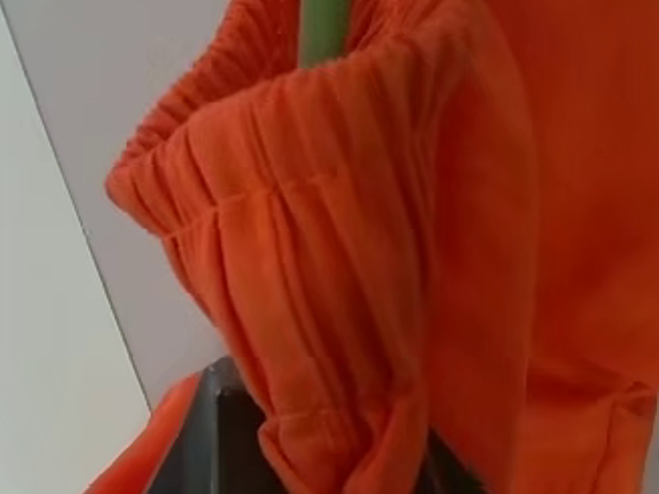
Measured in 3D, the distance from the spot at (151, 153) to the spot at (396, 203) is 0.8in.
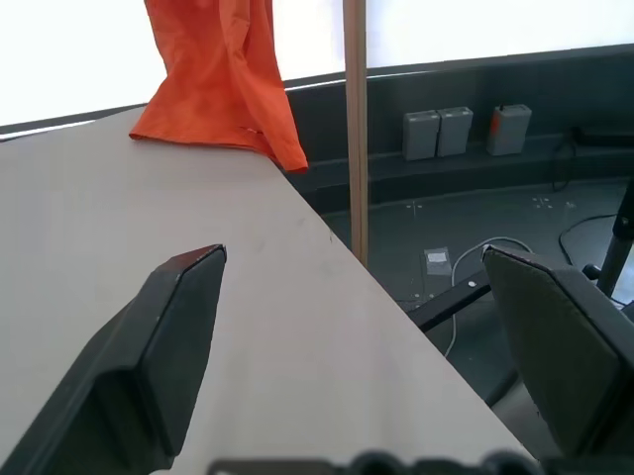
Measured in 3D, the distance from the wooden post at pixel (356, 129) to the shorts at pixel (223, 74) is 12.4in.
